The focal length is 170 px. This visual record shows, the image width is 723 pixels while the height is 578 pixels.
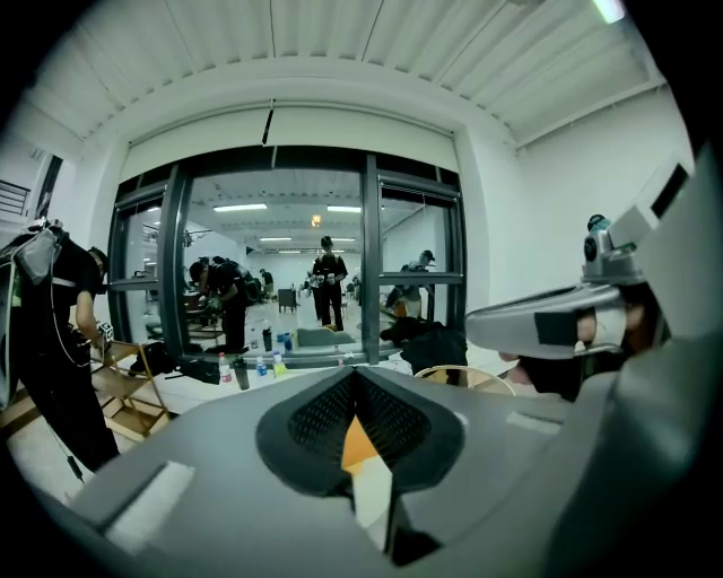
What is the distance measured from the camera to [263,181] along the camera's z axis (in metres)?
2.66

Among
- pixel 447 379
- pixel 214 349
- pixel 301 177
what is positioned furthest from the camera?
pixel 301 177

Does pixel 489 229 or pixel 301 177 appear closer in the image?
pixel 489 229

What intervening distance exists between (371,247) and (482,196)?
1.12 metres

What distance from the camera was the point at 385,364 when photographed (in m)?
1.29

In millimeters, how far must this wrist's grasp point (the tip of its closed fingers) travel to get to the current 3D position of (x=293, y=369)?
1287

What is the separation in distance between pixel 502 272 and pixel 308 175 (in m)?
3.23

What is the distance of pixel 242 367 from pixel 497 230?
86.44 inches

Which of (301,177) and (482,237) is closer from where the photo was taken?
(482,237)

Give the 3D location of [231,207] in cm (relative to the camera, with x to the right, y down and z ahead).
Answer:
(-268.8, -168.6, 285.0)

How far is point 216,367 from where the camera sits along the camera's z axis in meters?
0.95

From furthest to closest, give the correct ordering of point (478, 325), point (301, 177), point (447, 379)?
point (301, 177), point (447, 379), point (478, 325)

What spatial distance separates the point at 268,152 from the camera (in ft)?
4.01

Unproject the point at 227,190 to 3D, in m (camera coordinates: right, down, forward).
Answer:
(-2.708, -2.002, 2.676)

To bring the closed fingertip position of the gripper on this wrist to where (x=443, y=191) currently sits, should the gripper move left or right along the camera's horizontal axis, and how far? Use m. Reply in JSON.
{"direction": "right", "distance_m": 0.762}

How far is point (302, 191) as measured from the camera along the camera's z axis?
3249 millimetres

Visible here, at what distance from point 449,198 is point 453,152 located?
0.53 metres

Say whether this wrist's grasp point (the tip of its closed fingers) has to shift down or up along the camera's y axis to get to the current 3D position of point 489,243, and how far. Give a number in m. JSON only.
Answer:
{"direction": "up", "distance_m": 0.432}

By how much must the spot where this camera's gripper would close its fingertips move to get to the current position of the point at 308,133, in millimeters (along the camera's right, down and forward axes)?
(-408, -1257, 918)

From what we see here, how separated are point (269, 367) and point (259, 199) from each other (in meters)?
3.70

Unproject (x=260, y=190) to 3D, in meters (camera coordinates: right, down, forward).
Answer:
(-2.074, -2.036, 2.959)

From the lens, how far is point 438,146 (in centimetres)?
129.2

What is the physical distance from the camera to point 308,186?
309.8cm

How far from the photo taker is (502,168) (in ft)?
4.12

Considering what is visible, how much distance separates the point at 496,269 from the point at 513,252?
0.34 meters

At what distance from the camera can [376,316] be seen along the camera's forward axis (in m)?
1.25

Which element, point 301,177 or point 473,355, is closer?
point 473,355
